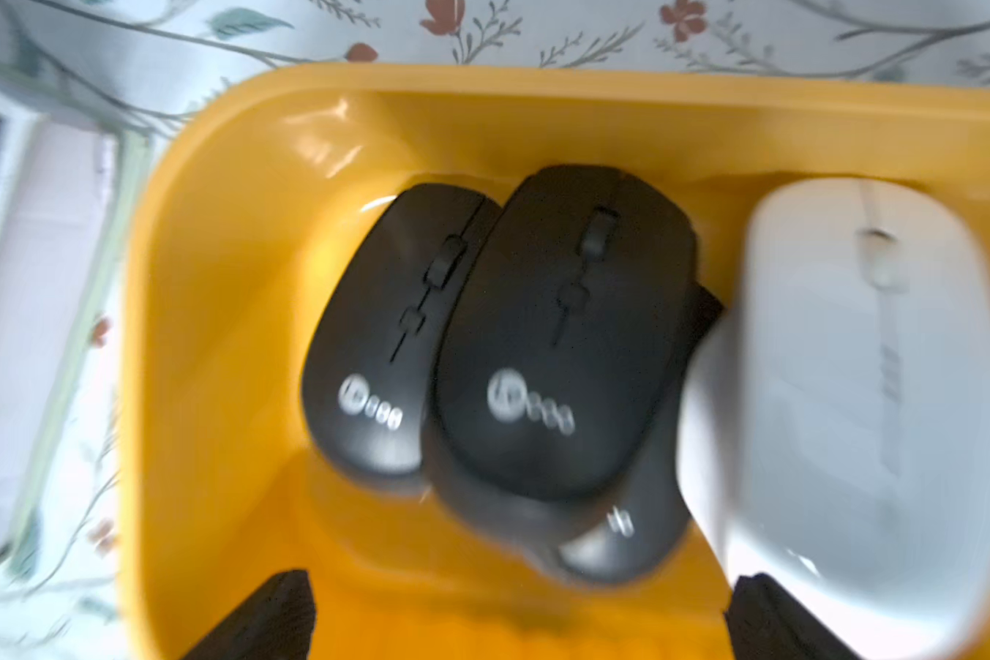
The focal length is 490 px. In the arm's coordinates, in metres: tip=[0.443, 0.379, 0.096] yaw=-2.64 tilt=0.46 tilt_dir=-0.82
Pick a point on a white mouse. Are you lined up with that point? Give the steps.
White mouse: pixel (863, 383)
Going straight down, the gripper lands at: (538, 549)
Offset right in the image ≈ 0.073 m
Offset up in the image ≈ 0.038 m
Image right, in the arm's axes = (cos(yaw), sin(yaw)) = (cos(-2.64), sin(-2.64)) = (-0.877, -0.481)
Image up, in the arm's axes = (-sin(yaw), cos(yaw)) = (0.481, -0.877)
Move = offset right * image right + offset up * image up = 0.073 * (-0.877, -0.481) + 0.038 * (0.481, -0.877) = (-0.046, -0.068) m
Target = tip + move = (0.443, 0.379) + (-0.046, -0.068) = (0.397, 0.311) m
Distance to move = sqrt((-0.046)^2 + (-0.068)^2) = 0.082 m
Lined up (within 0.02 m)? 0.082 >= 0.02, so no
